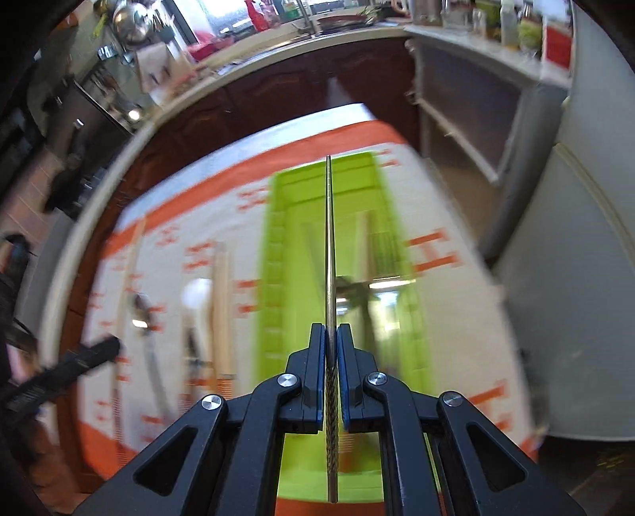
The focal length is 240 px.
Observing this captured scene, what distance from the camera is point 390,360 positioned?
180 mm

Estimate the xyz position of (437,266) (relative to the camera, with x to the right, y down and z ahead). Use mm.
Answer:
(101, -6, 208)

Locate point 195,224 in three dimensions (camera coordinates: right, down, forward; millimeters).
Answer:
(-209, -76, 337)

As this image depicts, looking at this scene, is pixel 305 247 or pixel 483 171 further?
pixel 483 171

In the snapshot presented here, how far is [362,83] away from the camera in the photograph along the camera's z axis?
0.76m

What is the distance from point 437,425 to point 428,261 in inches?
6.78

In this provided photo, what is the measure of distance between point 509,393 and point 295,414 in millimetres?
181

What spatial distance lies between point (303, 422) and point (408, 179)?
0.28 metres

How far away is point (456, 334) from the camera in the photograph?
17.7cm

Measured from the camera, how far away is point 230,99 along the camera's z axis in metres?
0.74

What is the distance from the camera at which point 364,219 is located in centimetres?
25.2

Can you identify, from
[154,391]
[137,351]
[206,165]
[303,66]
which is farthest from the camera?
[303,66]

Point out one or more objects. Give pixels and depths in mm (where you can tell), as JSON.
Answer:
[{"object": "metal chopstick", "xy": [330, 245]}, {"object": "green tray", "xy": [274, 245], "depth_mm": 219}]

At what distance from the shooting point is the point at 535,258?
43.8cm

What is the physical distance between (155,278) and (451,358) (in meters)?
0.40

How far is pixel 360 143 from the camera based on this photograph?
32.4 centimetres

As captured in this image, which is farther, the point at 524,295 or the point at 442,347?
the point at 524,295

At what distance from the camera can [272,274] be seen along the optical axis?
206 mm
